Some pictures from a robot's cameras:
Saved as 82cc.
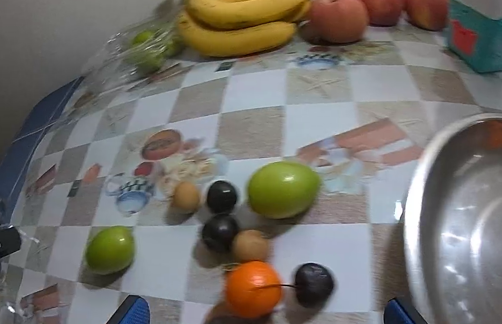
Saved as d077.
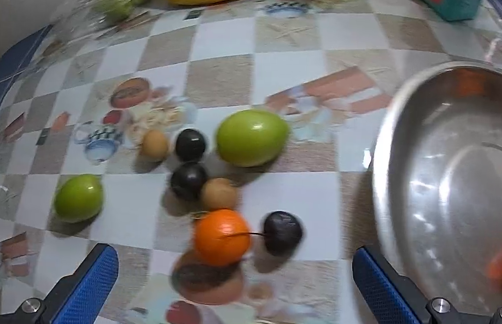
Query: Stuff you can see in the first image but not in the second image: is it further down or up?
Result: Up
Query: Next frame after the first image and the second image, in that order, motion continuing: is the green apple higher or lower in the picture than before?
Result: Higher
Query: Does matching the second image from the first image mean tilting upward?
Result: No
